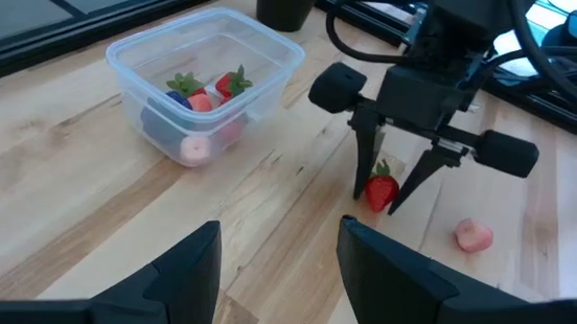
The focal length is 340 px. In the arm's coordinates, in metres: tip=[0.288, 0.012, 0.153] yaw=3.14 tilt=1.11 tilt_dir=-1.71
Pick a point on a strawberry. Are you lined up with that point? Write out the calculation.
Strawberry: pixel (383, 188)
Going straight down, the gripper lands: below the image
Gap right in the image ≈ 0.158 m
Gap up in the image ≈ 0.151 m
Image right, in the arm's axes = (cos(yaw), sin(yaw)) = (cos(3.14), sin(3.14)) = (-1.000, 0.002)
Image up, in the arm's axes = (-sin(yaw), cos(yaw)) = (-0.002, -1.000)
Move = gap right · image right + gap up · image up = 0.158 · (-1.000, 0.002) + 0.151 · (-0.002, -1.000) = (-0.158, -0.151) m
Target = tip + move = (0.288, 0.012) + (-0.158, -0.151) = (0.130, -0.139) m
Length of the move = √((-0.158)² + (-0.151)²) = 0.219 m
Lined up (within 0.02 m)? 0.219 ≥ 0.02, so no
